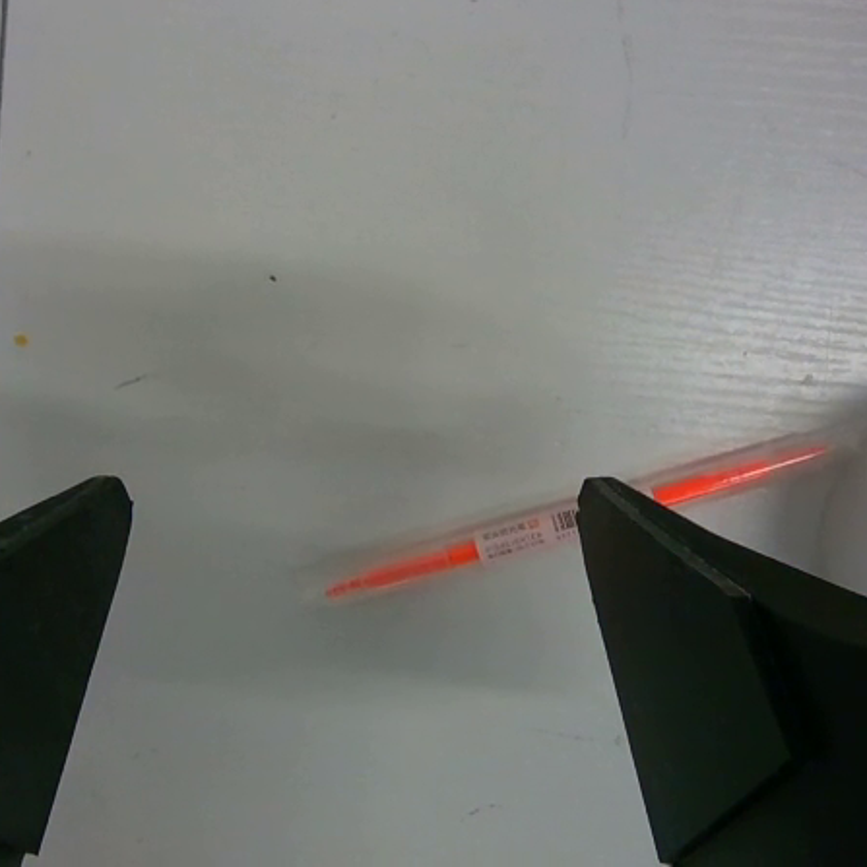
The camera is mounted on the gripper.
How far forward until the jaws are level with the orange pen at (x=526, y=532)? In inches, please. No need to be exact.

Approximately 1 inch.

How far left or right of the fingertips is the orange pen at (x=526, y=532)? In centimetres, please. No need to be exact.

Right 5 centimetres.

